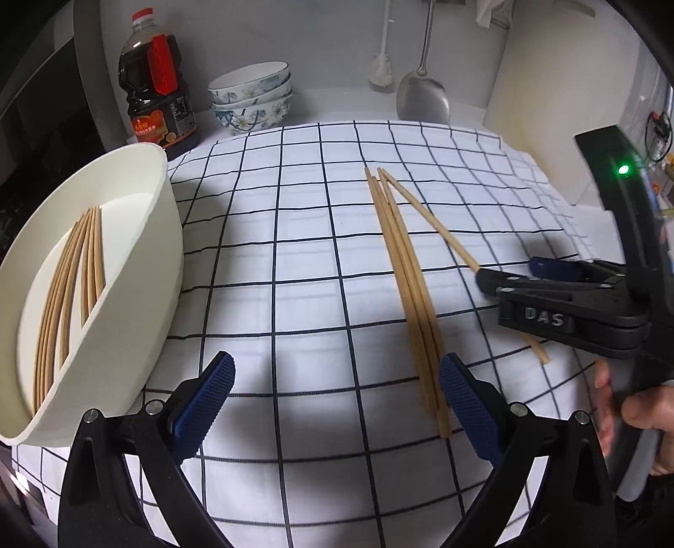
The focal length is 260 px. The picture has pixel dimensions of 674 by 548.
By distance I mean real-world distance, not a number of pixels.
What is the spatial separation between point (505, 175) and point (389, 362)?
1.025ft

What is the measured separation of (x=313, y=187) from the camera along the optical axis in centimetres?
23.9

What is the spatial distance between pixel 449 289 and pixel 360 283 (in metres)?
0.066

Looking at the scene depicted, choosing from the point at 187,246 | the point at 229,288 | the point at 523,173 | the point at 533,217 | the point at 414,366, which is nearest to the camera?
the point at 414,366

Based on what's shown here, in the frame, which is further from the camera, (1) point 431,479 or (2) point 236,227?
(2) point 236,227

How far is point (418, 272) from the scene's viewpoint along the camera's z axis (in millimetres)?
181

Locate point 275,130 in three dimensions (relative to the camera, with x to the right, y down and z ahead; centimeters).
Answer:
(-8.1, -19.9, 29.0)

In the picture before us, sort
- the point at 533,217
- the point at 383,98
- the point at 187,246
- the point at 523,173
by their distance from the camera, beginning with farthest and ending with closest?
the point at 383,98 → the point at 523,173 → the point at 533,217 → the point at 187,246

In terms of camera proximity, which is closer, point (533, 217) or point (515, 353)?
point (515, 353)

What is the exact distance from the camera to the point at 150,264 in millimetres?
109

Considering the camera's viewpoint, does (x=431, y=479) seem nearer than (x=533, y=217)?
Yes

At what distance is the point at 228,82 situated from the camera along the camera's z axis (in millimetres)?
251

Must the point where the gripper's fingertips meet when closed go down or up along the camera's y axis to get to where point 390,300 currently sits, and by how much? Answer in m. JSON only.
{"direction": "up", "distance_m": 0.022}

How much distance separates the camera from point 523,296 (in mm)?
102

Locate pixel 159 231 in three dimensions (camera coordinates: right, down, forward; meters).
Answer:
(-0.097, -0.028, 0.115)

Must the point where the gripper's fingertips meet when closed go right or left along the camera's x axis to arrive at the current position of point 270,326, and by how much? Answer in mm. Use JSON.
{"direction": "left", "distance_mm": 42}

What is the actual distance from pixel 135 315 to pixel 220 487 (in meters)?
0.102

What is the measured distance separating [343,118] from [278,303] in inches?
13.66

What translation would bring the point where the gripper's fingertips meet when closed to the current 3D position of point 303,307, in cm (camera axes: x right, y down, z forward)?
(-2.2, -1.8, 3.6)

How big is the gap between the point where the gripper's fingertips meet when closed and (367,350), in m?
0.028

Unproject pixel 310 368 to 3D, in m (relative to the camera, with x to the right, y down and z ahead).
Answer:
(-0.016, 0.050, 0.144)

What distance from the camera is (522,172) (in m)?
0.292

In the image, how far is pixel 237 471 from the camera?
0.341ft

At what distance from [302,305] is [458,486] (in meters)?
0.151

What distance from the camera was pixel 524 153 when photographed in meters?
0.314

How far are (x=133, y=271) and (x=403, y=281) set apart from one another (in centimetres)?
16.4

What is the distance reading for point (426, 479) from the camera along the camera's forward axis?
0.104 m
